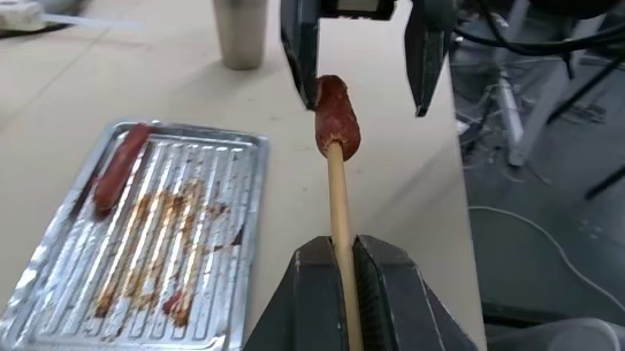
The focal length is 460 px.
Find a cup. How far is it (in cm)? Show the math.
Pixel: (241, 18)
Edge pixels: (215, 20), (266, 20)
Size in pixels = 266 - 215 = 51 px
Real size: about 5.1 cm
Distance from the camera = focal length * real size / size in pixels = 460 * 5.1 / 51 = 46.0 cm
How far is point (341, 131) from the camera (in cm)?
14.7
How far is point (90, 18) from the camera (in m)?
0.543
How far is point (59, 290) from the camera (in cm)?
27.2
